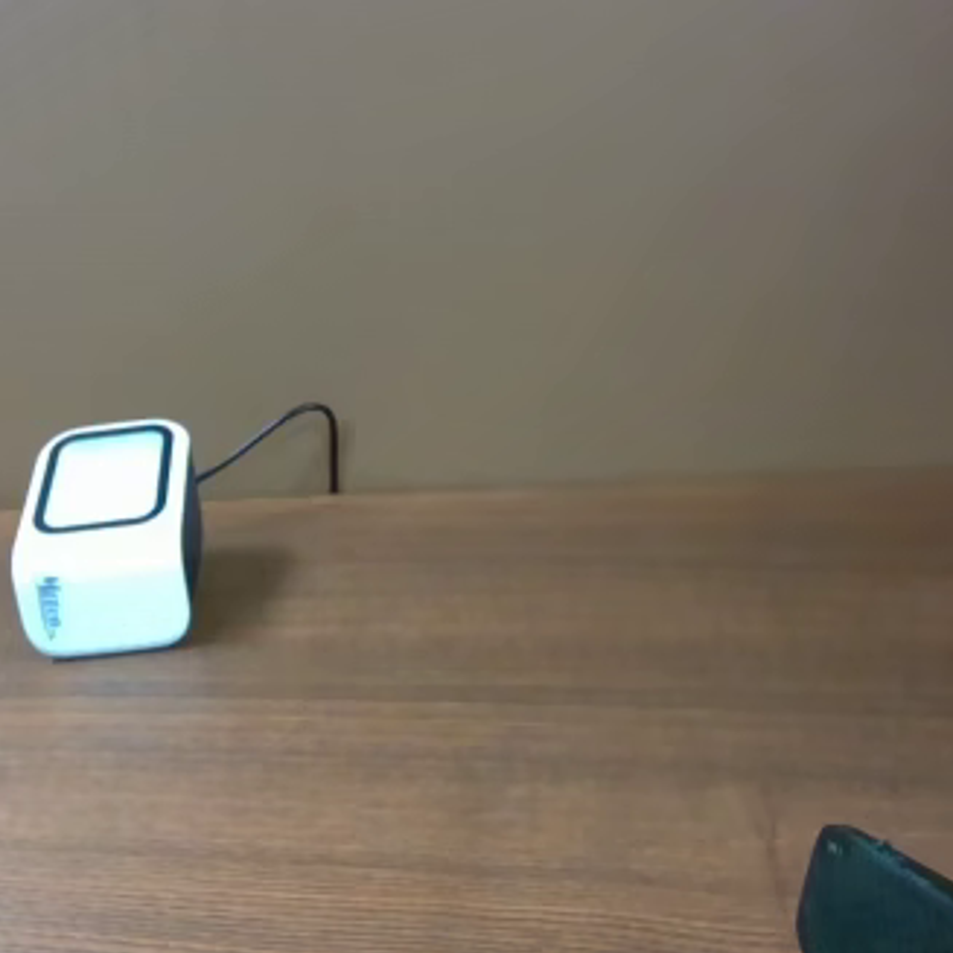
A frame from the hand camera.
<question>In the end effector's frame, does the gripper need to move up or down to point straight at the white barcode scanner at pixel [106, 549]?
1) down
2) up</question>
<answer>1</answer>
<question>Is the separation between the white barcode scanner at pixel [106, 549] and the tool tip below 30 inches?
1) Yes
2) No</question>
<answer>1</answer>
